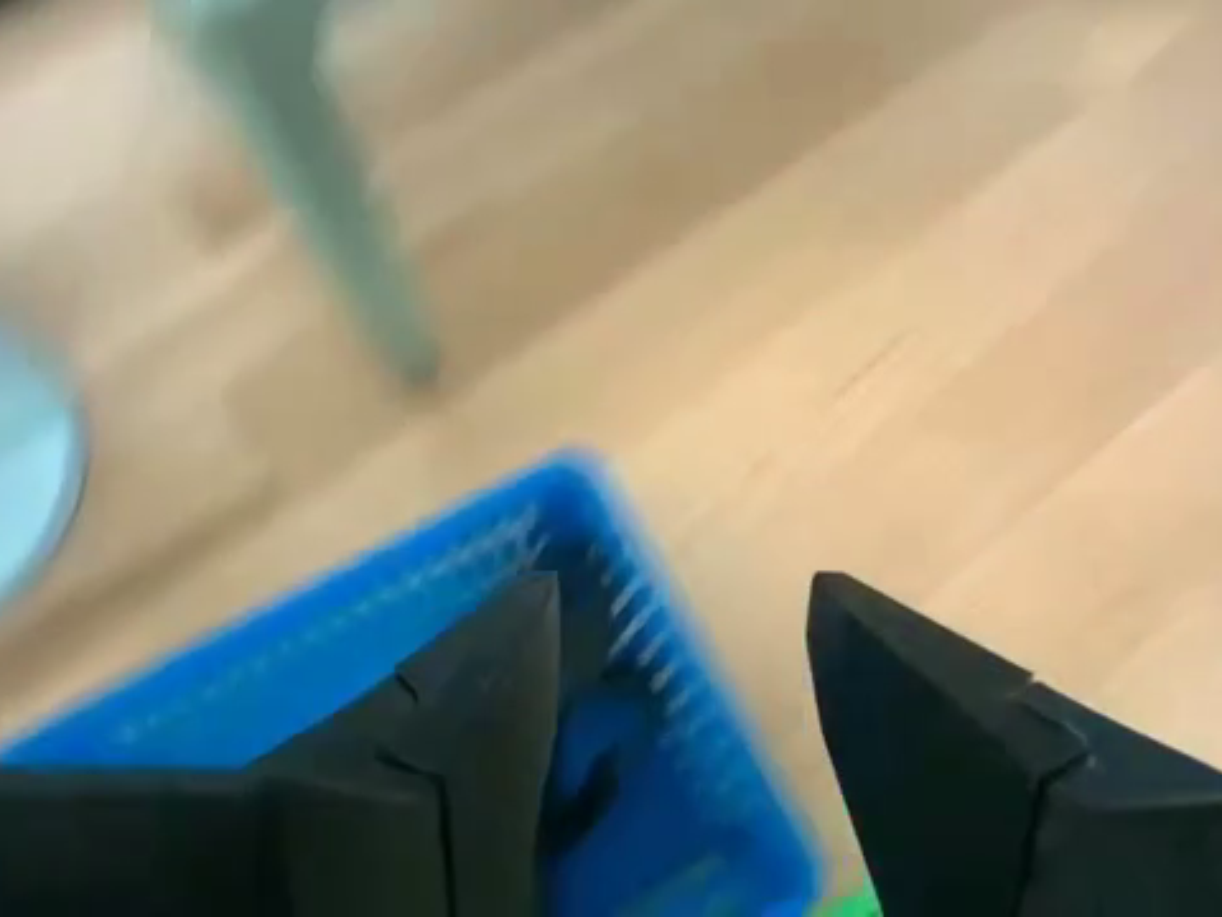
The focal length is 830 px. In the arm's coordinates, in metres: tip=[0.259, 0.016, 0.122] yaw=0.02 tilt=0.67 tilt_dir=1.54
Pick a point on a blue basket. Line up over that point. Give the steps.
Blue basket: at (696, 849)
Where the gripper would land: (631, 676)
Offset right in the picture ≈ 0.018 m
Offset up in the picture ≈ -0.045 m
Picture right, in the arm's axes = (cos(yaw), sin(yaw)) = (cos(0.02), sin(0.02)) = (1.000, 0.020)
Picture up, in the arm's axes = (-sin(yaw), cos(yaw)) = (-0.020, 1.000)
Move = offset right × picture right + offset up × picture up = 0.018 × (1.000, 0.020) + (-0.045) × (-0.020, 1.000) = (0.019, -0.045) m
Target = tip + move = (0.259, 0.016) + (0.019, -0.045) = (0.278, -0.029) m
Distance to move = √(0.019² + (-0.045)²) = 0.049 m
Lined up before moving (within 0.02 m)? 0.049 ≥ 0.02, so no
